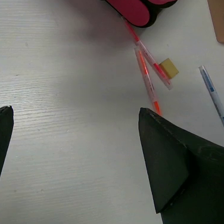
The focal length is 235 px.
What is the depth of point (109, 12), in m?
0.419
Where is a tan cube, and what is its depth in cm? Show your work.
Location: (170, 67)
Edges: (163, 60), (175, 76)
Size in pixels = √((175 − 163)² + (76 − 60)²) = 20 px
True size ≈ 3.3 cm
Depth = focal length × true size / size in pixels = 235 × 3.3 / 20 = 38.8 cm
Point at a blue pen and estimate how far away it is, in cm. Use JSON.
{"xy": [217, 105], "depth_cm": 42.5}
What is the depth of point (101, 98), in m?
0.366
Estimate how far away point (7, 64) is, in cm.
34.0
